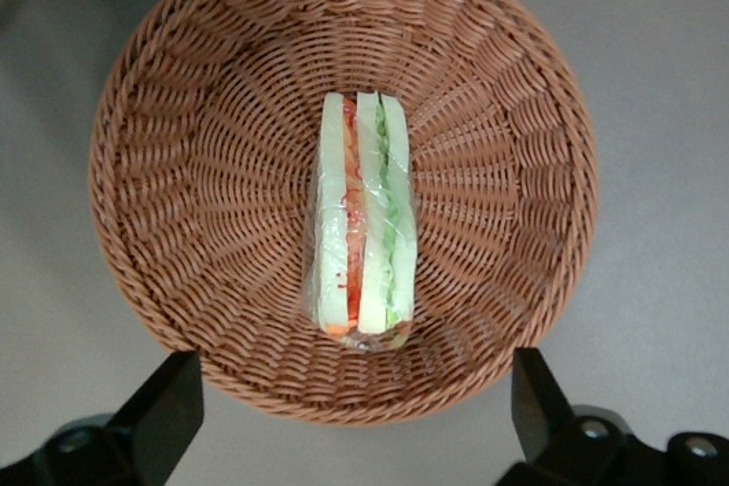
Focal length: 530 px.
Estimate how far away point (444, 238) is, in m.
0.351
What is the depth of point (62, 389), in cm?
39.0
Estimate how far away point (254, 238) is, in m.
0.347
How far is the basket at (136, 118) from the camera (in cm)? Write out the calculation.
Actual size ≈ 28.8 cm
Edge pixels: (141, 25), (548, 328)
Size in pixels = √((548 - 141)² + (328 - 25)²) = 507 px
Distance from the camera = focal length × actual size / size in pixels = 530 × 28.8 / 507 = 30.1 cm
